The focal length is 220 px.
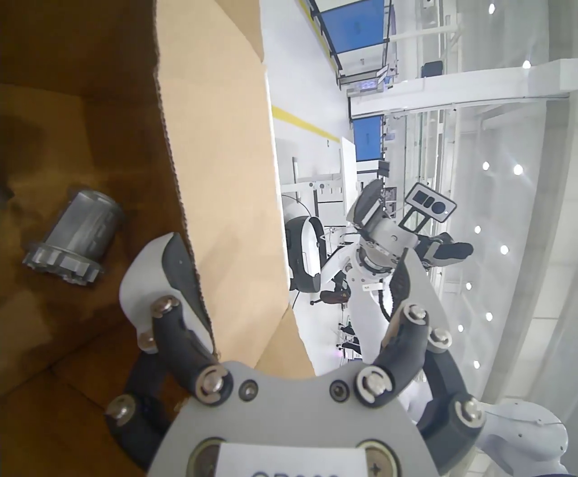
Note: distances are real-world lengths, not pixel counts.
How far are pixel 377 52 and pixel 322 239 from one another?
457.7 cm

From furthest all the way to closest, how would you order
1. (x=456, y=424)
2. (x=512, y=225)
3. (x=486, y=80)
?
(x=512, y=225)
(x=486, y=80)
(x=456, y=424)

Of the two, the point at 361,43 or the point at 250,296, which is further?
the point at 361,43

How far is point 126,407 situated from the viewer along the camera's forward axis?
61 mm

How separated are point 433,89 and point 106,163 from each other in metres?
6.377

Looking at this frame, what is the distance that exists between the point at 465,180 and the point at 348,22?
4656 millimetres

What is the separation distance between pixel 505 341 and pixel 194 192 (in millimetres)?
7739

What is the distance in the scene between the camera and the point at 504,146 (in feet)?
14.832

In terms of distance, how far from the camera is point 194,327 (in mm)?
77

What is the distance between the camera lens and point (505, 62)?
3.601 m

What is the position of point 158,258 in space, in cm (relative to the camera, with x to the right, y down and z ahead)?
(-5.5, 0.8, 8.5)

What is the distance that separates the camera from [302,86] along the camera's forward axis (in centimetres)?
277.1

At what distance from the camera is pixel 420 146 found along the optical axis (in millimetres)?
5704

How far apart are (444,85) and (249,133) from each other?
6.240m

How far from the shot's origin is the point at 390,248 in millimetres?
281

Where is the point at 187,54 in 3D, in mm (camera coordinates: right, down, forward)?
(-52, -89, 99)

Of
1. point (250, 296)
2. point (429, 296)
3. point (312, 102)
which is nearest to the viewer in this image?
point (429, 296)

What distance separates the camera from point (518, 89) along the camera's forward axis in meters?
3.468

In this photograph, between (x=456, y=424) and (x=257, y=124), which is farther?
(x=257, y=124)

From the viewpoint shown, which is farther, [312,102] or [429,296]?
[312,102]

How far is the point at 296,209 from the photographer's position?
239.9 cm

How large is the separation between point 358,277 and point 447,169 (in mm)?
6749

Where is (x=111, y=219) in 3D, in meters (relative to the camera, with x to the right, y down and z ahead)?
(-0.150, -0.015, 0.169)
